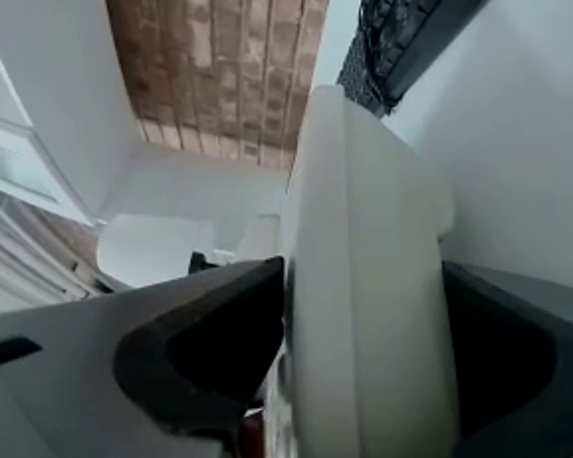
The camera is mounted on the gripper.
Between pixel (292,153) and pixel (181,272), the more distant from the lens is pixel (292,153).
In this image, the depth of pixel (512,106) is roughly 3.7 inches.
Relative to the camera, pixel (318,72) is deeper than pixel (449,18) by 15.2 inches.
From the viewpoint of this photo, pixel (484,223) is 4.9 inches away.
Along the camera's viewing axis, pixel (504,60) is 3.7 inches out.
